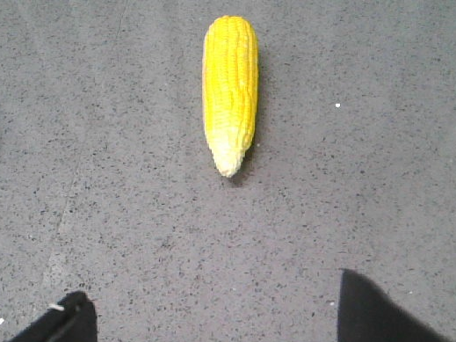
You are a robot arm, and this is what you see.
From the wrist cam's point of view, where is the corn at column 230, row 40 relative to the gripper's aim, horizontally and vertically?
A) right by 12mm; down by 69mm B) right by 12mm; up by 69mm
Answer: B)
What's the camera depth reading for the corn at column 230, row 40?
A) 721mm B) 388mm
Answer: B)
